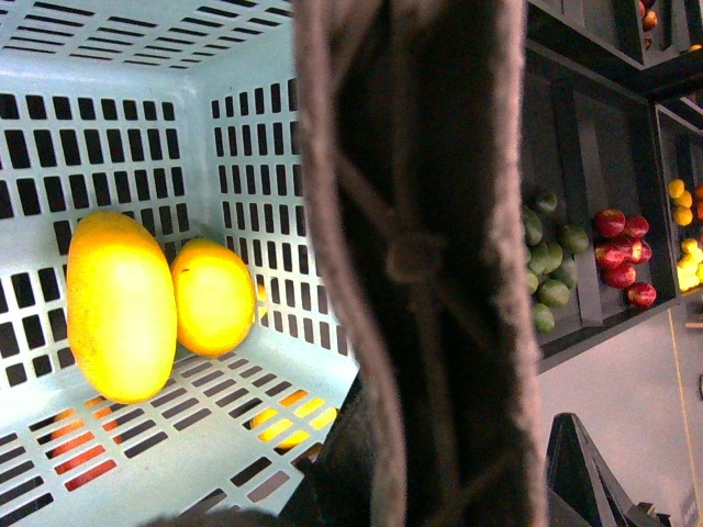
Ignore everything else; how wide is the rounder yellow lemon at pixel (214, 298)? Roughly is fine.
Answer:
It's about 56 millimetres across.
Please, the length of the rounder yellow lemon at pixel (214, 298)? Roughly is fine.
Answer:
I'd say 83 millimetres.
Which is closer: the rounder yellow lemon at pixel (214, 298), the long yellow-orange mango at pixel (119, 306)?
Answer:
the long yellow-orange mango
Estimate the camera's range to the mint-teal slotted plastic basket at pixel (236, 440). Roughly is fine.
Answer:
257 millimetres or so.
